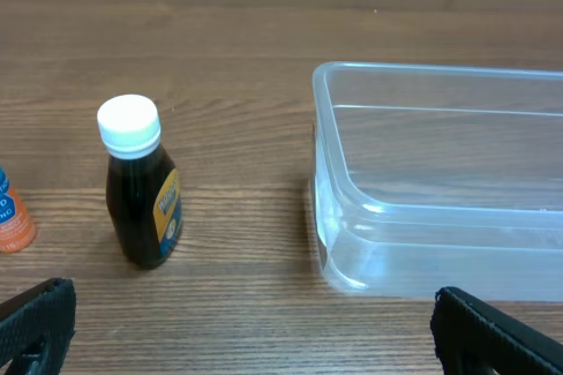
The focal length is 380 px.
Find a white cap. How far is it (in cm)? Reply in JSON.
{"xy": [129, 126], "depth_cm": 17.9}
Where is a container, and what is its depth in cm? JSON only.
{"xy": [465, 184], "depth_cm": 31.7}
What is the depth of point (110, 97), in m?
0.385
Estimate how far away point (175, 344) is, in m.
0.215
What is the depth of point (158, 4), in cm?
56.2
